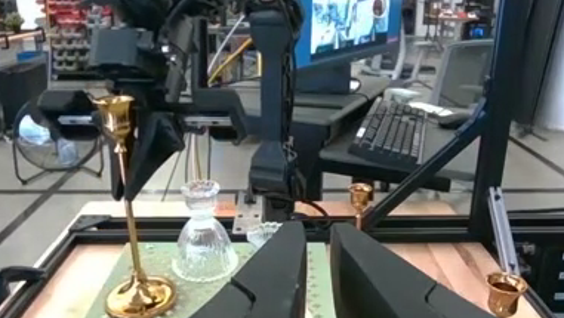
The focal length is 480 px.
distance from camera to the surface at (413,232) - 800 mm.
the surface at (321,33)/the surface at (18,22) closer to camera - The surface at (321,33).
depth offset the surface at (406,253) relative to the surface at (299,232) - 660 mm.
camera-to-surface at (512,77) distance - 702 mm.
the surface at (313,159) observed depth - 946 mm.
